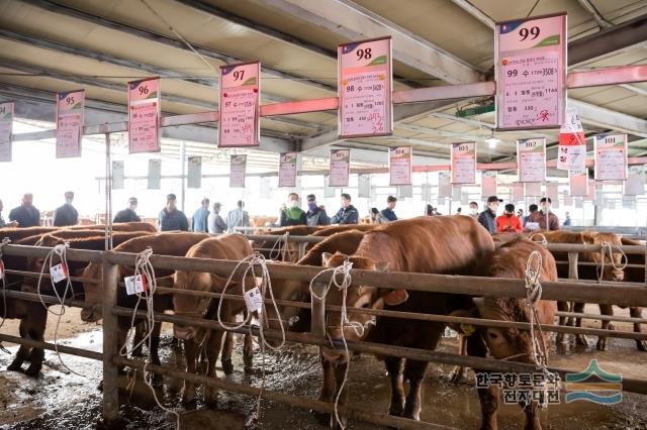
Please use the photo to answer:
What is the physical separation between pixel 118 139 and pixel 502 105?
56.0 feet

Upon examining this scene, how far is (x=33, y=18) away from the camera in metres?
6.79

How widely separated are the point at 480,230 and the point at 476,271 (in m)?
1.32

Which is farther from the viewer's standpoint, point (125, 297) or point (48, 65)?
point (48, 65)

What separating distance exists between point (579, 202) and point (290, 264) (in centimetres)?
2303

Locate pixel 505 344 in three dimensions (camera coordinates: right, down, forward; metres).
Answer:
(1.21, 0.86, 3.03)

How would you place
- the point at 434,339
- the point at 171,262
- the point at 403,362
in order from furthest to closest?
the point at 403,362
the point at 434,339
the point at 171,262

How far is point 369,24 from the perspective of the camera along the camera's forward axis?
6.96 m

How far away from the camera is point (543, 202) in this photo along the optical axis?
11148 mm

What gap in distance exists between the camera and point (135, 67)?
865 centimetres

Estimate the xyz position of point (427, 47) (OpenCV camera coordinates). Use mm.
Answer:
(1866, -3012, 8195)

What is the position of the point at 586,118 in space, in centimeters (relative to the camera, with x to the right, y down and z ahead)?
(729, -267, 1259)

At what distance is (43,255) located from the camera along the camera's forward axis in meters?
4.29

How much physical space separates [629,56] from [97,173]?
23.5 metres

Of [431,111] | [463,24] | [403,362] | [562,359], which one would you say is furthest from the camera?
[431,111]

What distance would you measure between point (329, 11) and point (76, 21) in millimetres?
3894

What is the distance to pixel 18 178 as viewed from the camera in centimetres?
2277

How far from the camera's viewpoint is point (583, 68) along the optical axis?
30.8 ft

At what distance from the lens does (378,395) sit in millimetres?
4711

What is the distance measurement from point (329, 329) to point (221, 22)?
19.3 ft

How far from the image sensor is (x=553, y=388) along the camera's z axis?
2.47 m

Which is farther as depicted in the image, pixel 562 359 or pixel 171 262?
pixel 562 359
